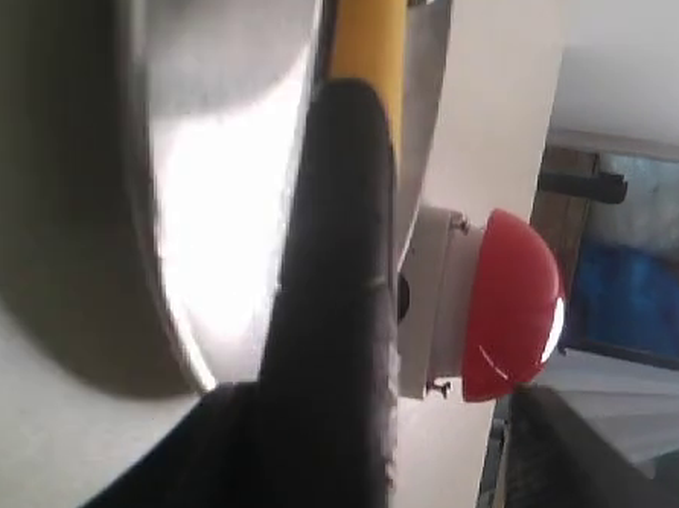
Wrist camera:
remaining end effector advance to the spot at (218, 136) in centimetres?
7.0 cm
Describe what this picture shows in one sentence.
A tilted close-up view shows a dark, blurry elongated object in front of a shiny metallic surface, with a red dome-topped device on a pale surface to the right.
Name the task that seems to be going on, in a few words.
Possibly pressing a button
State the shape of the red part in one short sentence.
It is a rounded dome.
